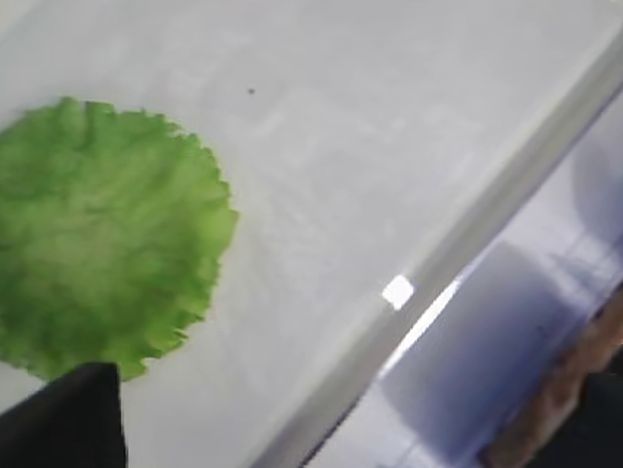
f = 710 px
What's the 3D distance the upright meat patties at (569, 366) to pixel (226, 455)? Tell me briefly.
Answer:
About 15 centimetres apart.
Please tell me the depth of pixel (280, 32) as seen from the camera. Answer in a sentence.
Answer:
It's about 33 centimetres away.
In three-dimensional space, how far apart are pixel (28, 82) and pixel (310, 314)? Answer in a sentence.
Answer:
I'd say 16 centimetres.
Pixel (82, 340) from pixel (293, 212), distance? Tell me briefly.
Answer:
Approximately 10 centimetres.
